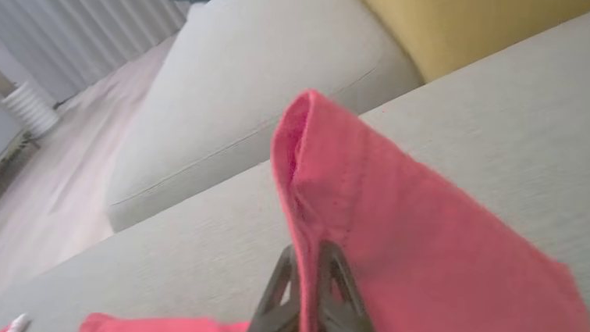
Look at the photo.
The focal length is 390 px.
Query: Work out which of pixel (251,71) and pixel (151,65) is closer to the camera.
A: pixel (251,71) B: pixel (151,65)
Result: A
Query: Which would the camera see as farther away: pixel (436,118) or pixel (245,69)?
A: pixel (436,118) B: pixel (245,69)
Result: B
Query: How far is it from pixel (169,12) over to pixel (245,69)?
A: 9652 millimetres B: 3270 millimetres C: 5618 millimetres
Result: B
